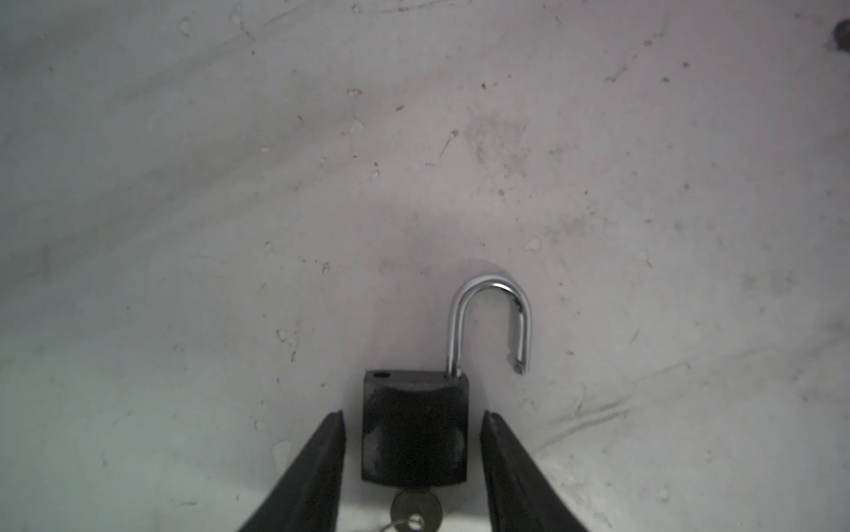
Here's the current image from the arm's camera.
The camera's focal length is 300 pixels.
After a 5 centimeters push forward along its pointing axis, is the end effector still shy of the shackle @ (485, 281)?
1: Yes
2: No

2

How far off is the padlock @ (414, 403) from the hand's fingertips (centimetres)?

1.5 centimeters

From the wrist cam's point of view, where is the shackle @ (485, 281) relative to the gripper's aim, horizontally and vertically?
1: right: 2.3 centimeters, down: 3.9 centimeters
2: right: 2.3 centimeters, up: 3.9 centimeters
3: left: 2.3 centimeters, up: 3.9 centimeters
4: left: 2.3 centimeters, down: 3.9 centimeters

2

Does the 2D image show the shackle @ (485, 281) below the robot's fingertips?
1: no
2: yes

1

